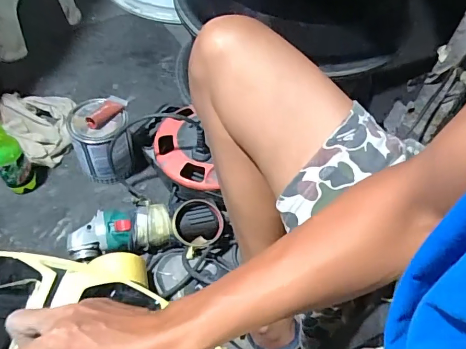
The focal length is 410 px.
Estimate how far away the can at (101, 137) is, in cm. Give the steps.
Opposite edges: (99, 97), (99, 183)
True size ≈ 16.2 cm
Size in pixels = 183 - 97 = 86 px
Depth = focal length · true size / size in pixels = 410 · 16.2 / 86 = 77.2 cm
